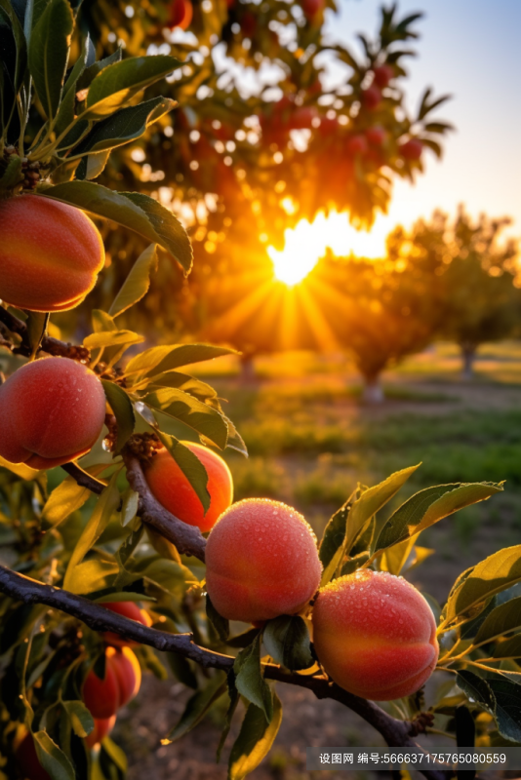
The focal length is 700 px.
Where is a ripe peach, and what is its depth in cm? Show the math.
Location: (375, 635)
Endpoints: (333, 580), (417, 689)
Span in the image = sqrt((417 - 333)^2 + (689 - 580)^2) = 138 px
Physical span ≈ 8.0 cm
Distance = focal length * physical span / span in the image = 700 * 8.0 / 138 = 40.6 cm
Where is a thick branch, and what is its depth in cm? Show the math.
Location: (162, 515)
Endpoints: (123, 455), (201, 560)
Span in the image = sqrt((201 - 123)^2 + (560 - 455)^2) = 131 px
Physical span ≈ 8.3 cm
Distance = focal length * physical span / span in the image = 700 * 8.3 / 131 = 44.4 cm
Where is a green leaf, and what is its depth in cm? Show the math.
Location: (129, 214)
Endpoints: (41, 189), (191, 248)
Span in the image = sqrt((191 - 41)^2 + (248 - 189)^2) = 161 px
Physical span ≈ 8.8 cm
Distance = focal length * physical span / span in the image = 700 * 8.8 / 161 = 38.3 cm
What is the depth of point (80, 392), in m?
0.43
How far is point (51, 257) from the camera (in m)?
0.39
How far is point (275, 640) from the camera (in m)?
0.40
